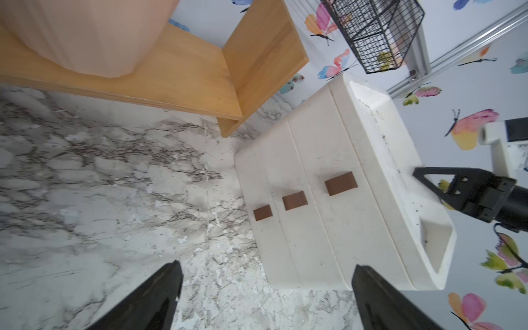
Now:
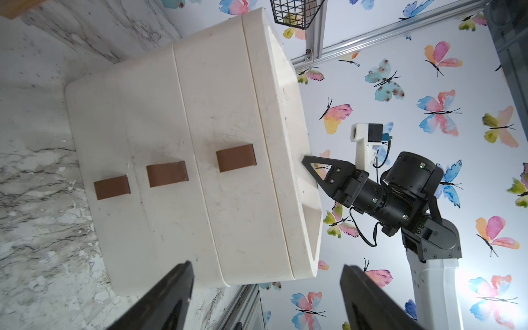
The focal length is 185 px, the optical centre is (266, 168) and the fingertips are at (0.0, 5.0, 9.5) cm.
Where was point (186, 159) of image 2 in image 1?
[304, 189]
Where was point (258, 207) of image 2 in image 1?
[364, 221]
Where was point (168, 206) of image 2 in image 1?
[297, 223]
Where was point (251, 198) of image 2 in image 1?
[358, 214]
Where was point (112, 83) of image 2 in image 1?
[256, 150]
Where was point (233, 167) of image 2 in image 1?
[339, 191]
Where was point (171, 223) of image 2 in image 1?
[300, 236]
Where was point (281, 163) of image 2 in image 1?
[379, 182]
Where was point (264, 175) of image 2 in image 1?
[366, 194]
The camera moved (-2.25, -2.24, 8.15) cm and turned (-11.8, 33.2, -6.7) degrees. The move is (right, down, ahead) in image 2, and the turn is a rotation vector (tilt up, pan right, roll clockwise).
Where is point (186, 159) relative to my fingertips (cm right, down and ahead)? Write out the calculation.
Match in image 1: (304, 189)
Lens distortion: small, but non-square pixels can throw off triangulation
Depth ≈ 18.9 cm
Right of the camera = (x - centre x) · depth / focal length = (186 - 266) · 18.9 / 185 = -8.2 cm
Down from the camera = (y - centre y) · depth / focal length = (159 - 168) · 18.9 / 185 = -0.9 cm
From the fingertips = (right, down, depth) - fingertips = (-8.2, -0.9, 18.9) - (0.0, 5.0, 9.5) = (-8.2, -5.9, 9.4) cm
Between the fingers? no
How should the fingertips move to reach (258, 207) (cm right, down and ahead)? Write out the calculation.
Match in image 1: (364, 221)
Lens distortion: small, but non-square pixels can throw off triangulation
Depth ≈ 18.2 cm
Right of the camera ≈ -0.8 cm
Down from the camera ≈ 3.6 cm
From the fingertips = (right, down, depth) - fingertips = (-0.8, 3.6, 18.2) - (0.0, 5.0, 9.5) = (-0.8, -1.4, 8.7) cm
Between the fingers? no
